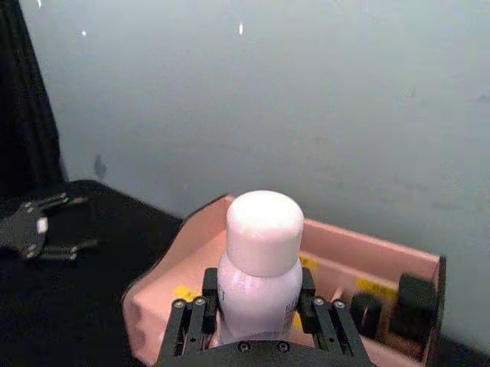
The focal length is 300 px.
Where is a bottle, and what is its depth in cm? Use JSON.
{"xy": [259, 267], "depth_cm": 12.3}
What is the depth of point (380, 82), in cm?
34.2
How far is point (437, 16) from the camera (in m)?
0.294
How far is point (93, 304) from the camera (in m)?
0.422
